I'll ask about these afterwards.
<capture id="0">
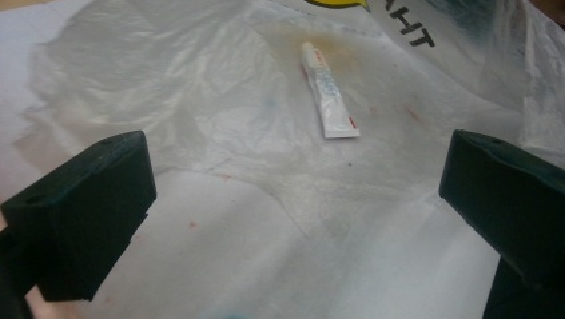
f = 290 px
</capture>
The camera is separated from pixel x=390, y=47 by 38 cm.
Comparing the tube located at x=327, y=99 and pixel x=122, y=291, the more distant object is the tube located at x=327, y=99.
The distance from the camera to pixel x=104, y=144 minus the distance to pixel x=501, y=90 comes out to -17 cm.
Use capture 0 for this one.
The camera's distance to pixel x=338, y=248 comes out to 20 cm.
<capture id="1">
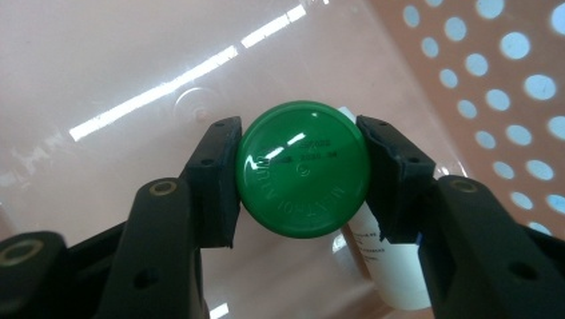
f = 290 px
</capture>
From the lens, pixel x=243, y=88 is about 14 cm away.
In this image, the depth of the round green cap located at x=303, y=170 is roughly 9 cm.
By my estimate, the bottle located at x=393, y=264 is 11 cm from the camera.
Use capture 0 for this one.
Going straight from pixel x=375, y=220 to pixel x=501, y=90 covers 16 cm.
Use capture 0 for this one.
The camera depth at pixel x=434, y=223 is 23 cm.
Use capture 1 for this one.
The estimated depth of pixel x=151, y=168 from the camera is 13 cm.
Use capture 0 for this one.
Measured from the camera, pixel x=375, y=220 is 22 cm away.
